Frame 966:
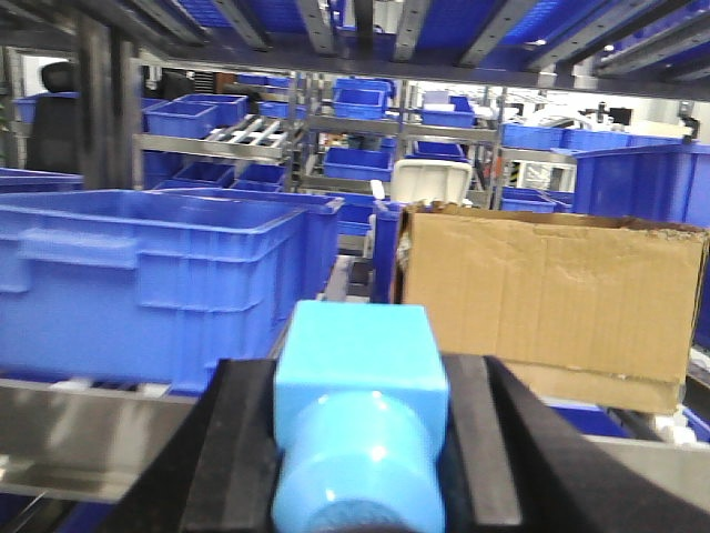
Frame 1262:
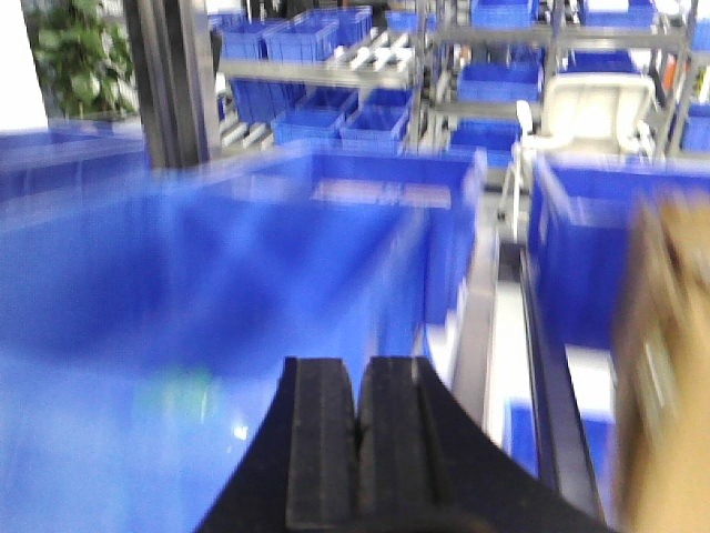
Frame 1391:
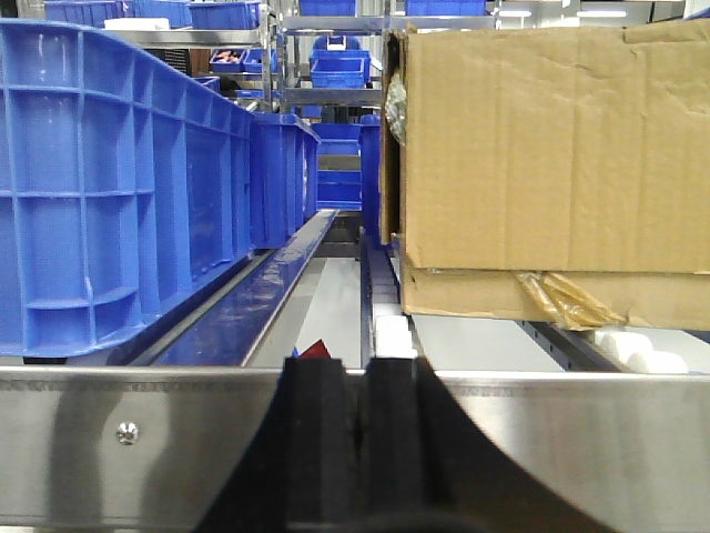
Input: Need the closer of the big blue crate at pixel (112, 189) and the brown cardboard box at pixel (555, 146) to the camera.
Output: big blue crate
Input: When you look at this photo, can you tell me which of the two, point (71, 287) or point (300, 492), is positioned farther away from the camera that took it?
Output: point (71, 287)
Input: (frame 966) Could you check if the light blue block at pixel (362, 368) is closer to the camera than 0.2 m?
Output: Yep.
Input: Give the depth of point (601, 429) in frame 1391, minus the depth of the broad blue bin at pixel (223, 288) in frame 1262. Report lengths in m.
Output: -0.420
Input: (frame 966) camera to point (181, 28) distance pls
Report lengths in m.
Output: 1.078
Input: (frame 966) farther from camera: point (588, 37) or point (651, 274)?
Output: point (588, 37)
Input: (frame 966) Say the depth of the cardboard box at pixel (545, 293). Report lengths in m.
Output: 0.578
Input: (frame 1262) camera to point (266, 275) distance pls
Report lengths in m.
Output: 0.643
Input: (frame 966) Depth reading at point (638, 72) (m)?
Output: 1.217
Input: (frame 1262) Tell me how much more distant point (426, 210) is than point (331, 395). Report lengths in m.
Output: 0.468
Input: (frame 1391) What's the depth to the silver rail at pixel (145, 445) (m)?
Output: 0.236
